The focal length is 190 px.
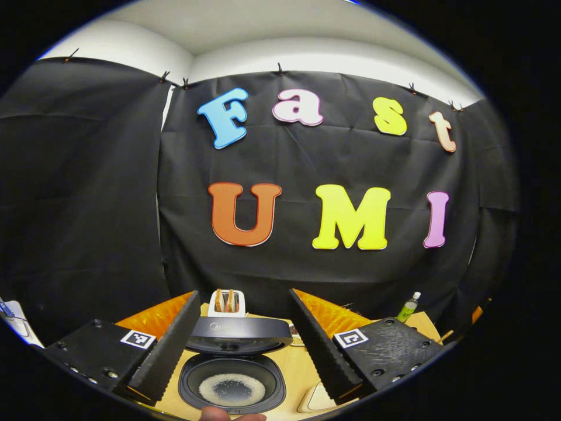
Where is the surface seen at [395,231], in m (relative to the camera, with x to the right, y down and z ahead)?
(0.519, 0.104, 0.716)

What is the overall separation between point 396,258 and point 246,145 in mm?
872

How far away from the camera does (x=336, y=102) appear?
696mm

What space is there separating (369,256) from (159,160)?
1.076 metres

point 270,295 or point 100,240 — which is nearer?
point 100,240

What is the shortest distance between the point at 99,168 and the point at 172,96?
60.2 cm

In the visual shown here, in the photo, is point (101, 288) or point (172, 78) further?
point (172, 78)

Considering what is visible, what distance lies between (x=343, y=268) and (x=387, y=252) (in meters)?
0.217

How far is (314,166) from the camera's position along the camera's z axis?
735mm

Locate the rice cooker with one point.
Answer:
(233, 383)

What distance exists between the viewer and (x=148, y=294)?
64.4 cm

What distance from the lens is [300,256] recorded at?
744 millimetres

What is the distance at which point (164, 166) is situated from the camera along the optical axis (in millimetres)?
729

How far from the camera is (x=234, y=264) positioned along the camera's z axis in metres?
0.761

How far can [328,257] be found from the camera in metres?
0.737

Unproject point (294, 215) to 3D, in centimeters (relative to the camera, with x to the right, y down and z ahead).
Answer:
(5.6, 2.3, 75.1)

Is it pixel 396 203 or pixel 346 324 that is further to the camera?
pixel 396 203

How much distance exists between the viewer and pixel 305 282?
0.736m
